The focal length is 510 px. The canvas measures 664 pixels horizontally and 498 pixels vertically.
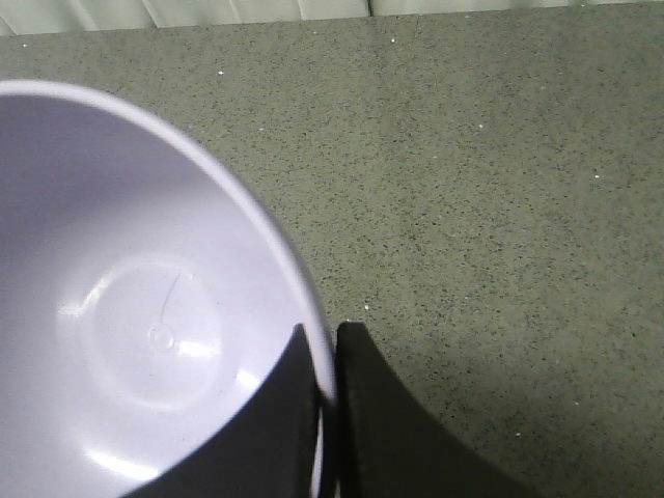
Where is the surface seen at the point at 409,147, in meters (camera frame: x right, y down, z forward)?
(0.080, -0.090, 0.535)

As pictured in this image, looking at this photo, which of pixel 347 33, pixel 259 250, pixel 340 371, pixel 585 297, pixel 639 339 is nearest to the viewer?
pixel 340 371

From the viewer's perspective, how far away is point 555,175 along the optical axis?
0.477m

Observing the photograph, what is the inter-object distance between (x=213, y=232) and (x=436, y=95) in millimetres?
471

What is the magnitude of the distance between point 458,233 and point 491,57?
9.51 inches

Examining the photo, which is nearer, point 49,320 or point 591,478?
point 49,320

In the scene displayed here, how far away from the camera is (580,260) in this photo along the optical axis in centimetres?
42.6

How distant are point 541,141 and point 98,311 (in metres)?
0.451

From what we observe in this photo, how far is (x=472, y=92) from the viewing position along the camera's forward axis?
1.837 feet

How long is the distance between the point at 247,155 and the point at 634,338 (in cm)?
41.0

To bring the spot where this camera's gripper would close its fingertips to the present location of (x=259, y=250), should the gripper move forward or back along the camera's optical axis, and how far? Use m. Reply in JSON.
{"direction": "forward", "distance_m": 0.021}

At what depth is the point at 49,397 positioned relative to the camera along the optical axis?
0.531 ft

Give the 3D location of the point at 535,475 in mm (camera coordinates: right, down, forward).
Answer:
(136, 161, 349)

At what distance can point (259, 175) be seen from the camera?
1.838 feet

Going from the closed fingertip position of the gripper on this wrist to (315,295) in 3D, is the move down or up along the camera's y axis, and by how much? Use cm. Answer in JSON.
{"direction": "up", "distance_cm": 1.8}

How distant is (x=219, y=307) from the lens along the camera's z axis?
0.523 feet

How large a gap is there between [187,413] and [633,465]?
0.315 metres

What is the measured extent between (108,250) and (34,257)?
21 mm

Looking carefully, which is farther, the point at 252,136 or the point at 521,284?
the point at 252,136

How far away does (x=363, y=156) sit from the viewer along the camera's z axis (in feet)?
1.781

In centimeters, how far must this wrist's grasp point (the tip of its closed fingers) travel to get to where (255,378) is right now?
4.2

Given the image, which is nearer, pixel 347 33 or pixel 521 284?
pixel 521 284

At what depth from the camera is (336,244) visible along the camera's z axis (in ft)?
1.596

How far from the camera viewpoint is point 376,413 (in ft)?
0.263

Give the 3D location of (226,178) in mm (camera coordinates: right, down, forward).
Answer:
(-22, -12, 108)

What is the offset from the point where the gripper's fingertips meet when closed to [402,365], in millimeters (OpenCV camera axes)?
(55, 73, 285)

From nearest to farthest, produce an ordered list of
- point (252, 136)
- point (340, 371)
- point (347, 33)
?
point (340, 371), point (252, 136), point (347, 33)
